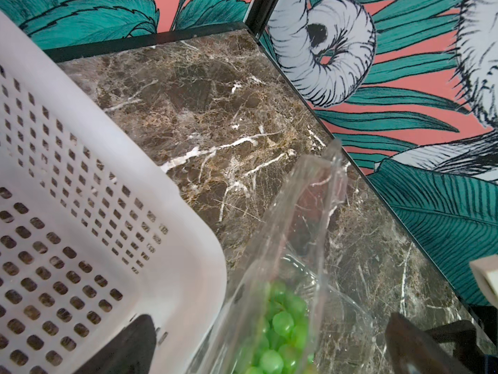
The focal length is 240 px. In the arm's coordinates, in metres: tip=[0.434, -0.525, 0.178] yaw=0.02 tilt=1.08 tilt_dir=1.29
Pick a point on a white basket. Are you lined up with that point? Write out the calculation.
White basket: pixel (56, 202)
Where the gripper would land if lowered vertically: (187, 334)
Error right in the picture ≈ -0.118 m
Error up in the picture ≈ 0.083 m
Picture right, in the arm's axes = (cos(yaw), sin(yaw)) = (cos(0.02), sin(0.02)) = (1.000, 0.020)
Picture up, in the arm's axes = (-sin(yaw), cos(yaw)) = (-0.020, 1.000)
Move = error right * picture right + error up * picture up = -0.118 * (1.000, 0.020) + 0.083 * (-0.020, 1.000) = (-0.120, 0.081) m
Goal = tip + move = (0.434, -0.525) + (-0.120, 0.081) = (0.314, -0.444) m
Length of the move = sqrt((-0.120)^2 + 0.081^2) = 0.145 m
Lined up (within 0.02 m)? 0.145 >= 0.02, so no
